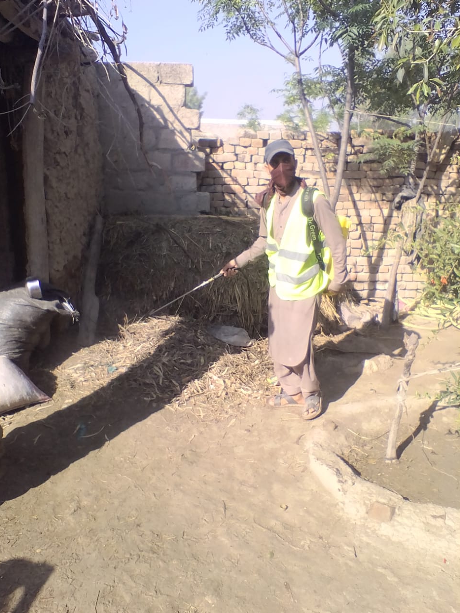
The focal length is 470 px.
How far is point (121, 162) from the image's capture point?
19.1 ft

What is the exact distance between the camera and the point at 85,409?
3710 millimetres

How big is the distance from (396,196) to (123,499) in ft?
16.5

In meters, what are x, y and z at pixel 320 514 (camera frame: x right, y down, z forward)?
(0.52, 1.20, 2.73)

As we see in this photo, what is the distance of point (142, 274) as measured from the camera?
16.5 feet

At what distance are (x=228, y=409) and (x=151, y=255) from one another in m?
2.00

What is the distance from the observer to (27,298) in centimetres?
346

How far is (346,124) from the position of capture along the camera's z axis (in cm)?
554

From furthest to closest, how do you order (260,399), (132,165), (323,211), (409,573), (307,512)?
(132,165) → (260,399) → (323,211) → (307,512) → (409,573)

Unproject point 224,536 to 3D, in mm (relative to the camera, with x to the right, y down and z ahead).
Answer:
(-28, 1233, 2539)

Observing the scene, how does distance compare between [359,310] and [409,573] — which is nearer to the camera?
[409,573]

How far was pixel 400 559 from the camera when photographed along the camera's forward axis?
2.39 metres

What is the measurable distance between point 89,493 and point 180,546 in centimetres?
69

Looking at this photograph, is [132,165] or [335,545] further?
[132,165]

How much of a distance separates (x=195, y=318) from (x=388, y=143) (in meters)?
3.10

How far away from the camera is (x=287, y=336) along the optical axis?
3.61m

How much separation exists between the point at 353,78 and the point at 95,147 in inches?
118

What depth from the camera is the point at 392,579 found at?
227cm

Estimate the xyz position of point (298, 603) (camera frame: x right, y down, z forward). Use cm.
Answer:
(31, 134, 214)

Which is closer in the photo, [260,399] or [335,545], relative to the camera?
[335,545]

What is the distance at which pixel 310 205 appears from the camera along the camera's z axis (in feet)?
10.9

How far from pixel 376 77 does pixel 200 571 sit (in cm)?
535

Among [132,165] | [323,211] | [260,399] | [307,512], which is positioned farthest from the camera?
[132,165]
